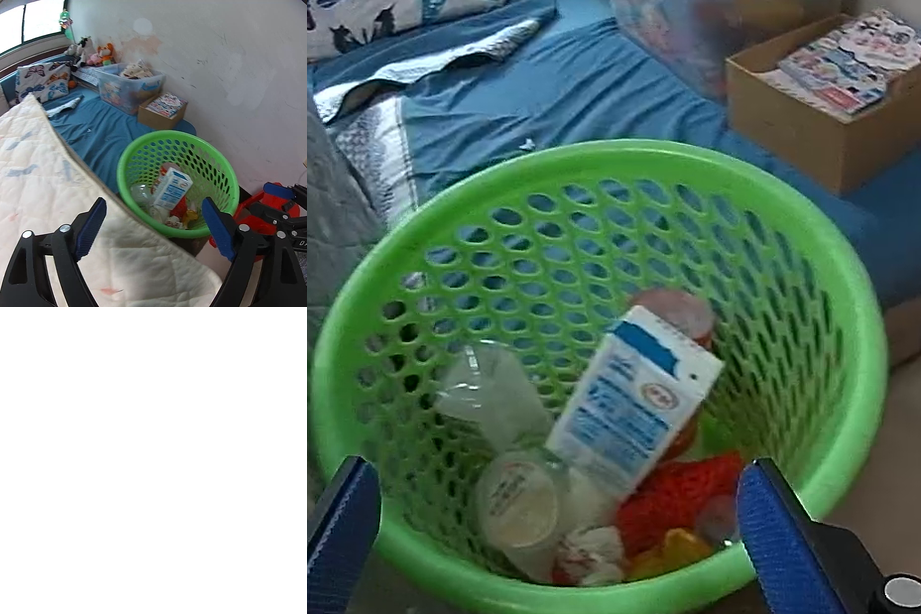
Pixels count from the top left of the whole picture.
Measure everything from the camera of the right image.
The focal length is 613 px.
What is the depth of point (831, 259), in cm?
26.8
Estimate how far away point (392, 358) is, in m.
0.338
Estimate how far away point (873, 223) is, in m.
0.649
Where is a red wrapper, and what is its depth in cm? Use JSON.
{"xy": [683, 493], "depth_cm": 36.8}
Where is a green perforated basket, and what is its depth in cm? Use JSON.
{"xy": [603, 156], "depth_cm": 35.6}
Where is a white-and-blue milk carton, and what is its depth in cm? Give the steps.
Location: (634, 404)
Opposite edges: (585, 371), (678, 436)
Size in pixels = √((678 − 585)² + (436 − 371)²) = 113 px
Actual size ≈ 6.5 cm
Distance = focal length × actual size ÷ size in pixels = 613 × 6.5 ÷ 113 = 35.3 cm
